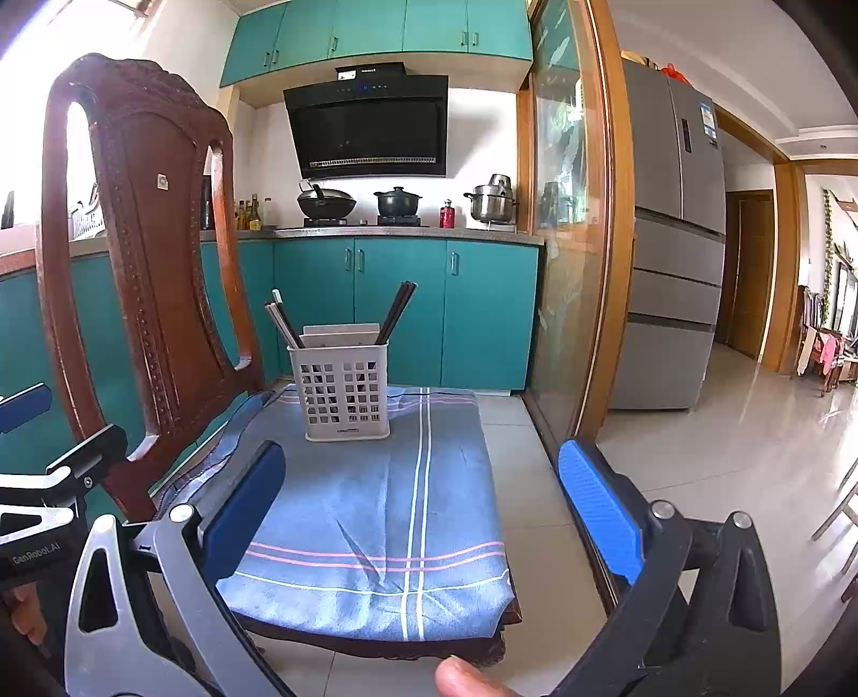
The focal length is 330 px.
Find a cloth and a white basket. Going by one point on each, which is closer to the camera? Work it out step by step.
Cloth: pixel (379, 540), depth ≈ 30.2 cm
White basket: pixel (341, 380), depth ≈ 46.2 cm
Compare the depths: 30.2 < 46.2
Closer: cloth
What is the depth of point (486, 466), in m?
0.41
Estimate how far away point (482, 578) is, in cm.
23.7
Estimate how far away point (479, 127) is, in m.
1.68
